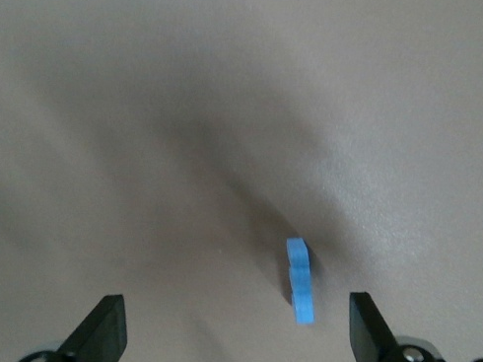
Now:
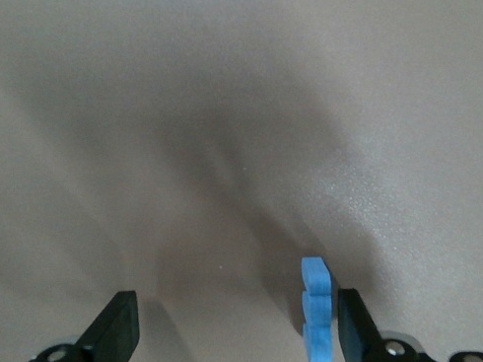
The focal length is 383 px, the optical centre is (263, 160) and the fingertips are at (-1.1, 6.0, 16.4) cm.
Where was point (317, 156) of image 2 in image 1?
[295, 153]
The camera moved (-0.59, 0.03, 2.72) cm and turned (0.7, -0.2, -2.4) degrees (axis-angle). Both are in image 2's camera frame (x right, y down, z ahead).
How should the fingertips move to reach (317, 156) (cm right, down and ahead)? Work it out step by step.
Same point in image 1: (295, 153)
Lens distortion: small
With the camera's turn undone = (295, 153) rotated by (-0.7, 0.2, 2.4) degrees = (297, 159)
Disparity in x = 297 - 317 = -20 px
Pixels from centre = 297 - 263 = 34 px
Depth = (focal length · move right - pixels from centre · move ahead) / disparity = (383 · (-0.59) - 34 · 2.72) / (-20) = (-225.97 - 92.48) / (-20) = -318.45 / (-20) = 15.9 cm
Right of the camera = (x - centre x) · depth / focal length = (317 - 263) · 15.9 / 383 = 2.2 cm
Down from the camera = (y - centre y) · depth / focal length = (156 - 160) · 15.9 / 383 = -0.2 cm
Offset = (right, down, depth) - fingertips = (2.2, -0.2, 15.9) - (-1.1, 6.0, 16.4) = (3.3, -6.2, -0.5) cm
Between the fingers? no
